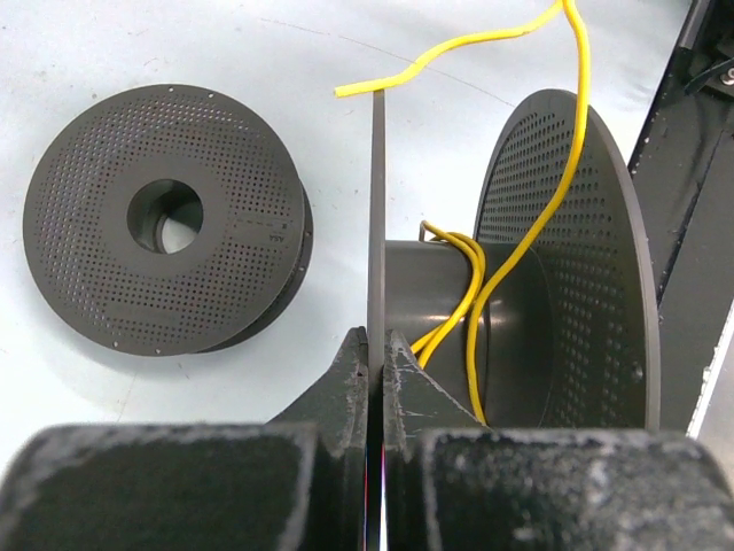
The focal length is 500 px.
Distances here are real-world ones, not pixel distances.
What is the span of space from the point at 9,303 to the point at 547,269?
0.435 m

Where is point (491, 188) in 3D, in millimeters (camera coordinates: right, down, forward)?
(60, -42, 235)

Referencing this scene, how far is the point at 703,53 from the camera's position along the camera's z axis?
0.430m

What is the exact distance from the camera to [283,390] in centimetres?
40.5

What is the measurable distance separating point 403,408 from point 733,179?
1.559 feet

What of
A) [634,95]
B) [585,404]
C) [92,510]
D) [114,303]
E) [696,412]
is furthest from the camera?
[634,95]

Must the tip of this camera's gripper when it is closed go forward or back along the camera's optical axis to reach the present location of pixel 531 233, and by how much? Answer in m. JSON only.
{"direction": "forward", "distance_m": 0.030}

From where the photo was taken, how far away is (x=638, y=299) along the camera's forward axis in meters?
0.116

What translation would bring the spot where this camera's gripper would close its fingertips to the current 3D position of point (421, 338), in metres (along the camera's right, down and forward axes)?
(0.015, 0.002, 0.017)

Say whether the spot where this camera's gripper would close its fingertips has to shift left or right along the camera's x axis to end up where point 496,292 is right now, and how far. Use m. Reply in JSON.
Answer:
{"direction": "right", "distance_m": 0.043}

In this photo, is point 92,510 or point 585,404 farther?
point 585,404

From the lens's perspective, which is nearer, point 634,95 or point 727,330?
point 727,330

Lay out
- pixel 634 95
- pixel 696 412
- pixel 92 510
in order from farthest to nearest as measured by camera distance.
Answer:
pixel 634 95, pixel 696 412, pixel 92 510

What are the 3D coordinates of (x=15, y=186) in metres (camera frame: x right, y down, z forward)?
(-0.300, -0.076, 0.429)

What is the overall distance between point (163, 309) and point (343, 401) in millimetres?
296

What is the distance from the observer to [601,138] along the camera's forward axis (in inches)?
5.36

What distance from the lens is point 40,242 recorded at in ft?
1.160

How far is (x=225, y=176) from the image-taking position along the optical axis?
36.0 centimetres

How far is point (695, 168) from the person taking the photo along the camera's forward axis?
1.392 ft

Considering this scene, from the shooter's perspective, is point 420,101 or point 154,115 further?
point 420,101

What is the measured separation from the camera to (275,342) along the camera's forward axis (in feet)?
1.345

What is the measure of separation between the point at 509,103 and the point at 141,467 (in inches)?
18.02

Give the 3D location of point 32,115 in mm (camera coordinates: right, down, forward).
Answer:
(-292, -140, 438)

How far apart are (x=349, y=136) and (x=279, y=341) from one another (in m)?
0.186

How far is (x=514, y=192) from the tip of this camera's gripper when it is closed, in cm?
9.8

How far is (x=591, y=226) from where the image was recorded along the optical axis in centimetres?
14.1

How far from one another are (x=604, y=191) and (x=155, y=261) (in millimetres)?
307
